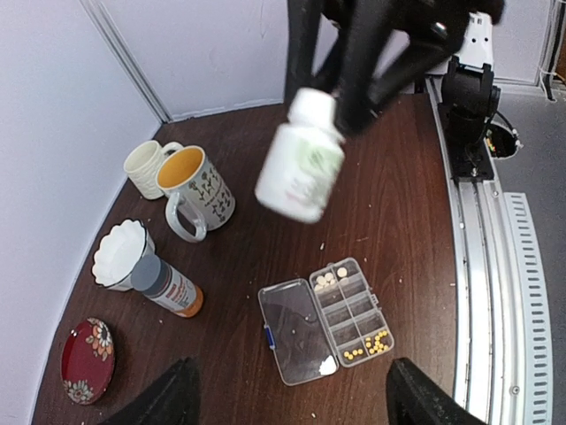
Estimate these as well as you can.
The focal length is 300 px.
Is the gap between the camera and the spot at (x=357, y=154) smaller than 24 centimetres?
No
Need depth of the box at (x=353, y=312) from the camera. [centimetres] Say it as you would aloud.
Thirty-four centimetres
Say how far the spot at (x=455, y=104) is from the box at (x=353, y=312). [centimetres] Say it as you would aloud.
Thirty-two centimetres
